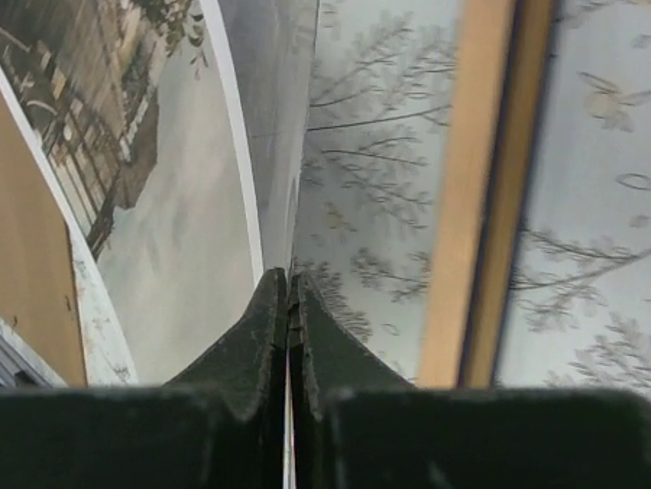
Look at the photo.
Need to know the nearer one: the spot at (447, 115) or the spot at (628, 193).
spot at (628, 193)
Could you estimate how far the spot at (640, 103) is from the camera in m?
0.155
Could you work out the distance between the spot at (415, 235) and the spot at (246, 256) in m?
0.103
